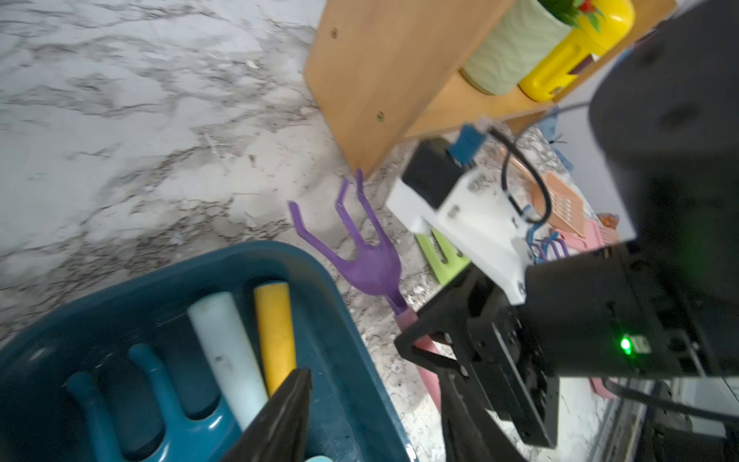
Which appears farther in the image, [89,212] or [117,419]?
[89,212]

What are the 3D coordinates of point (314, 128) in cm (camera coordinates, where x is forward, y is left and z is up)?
(29.8, 6.7, 11.5)

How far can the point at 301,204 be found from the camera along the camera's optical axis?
0.260 meters

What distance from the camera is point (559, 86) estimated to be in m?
0.362

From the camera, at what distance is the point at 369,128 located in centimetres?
25.7

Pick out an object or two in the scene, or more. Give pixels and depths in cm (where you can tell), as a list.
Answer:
- box wall (351,360): 18.0 cm
- rake (372,264)

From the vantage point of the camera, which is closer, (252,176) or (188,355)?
(188,355)

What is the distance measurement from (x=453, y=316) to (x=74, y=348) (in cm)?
20.1

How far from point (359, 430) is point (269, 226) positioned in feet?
0.578

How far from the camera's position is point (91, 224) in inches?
7.32

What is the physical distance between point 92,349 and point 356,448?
0.186 metres

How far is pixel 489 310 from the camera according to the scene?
12.1 cm

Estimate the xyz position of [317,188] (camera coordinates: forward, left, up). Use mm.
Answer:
(274, 58, 46)

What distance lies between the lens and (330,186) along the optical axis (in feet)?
0.921

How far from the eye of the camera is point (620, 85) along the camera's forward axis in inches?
2.50

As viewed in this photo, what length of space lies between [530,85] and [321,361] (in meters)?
0.426

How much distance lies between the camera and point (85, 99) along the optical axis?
21.2cm

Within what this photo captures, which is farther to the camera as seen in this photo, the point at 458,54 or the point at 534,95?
the point at 534,95
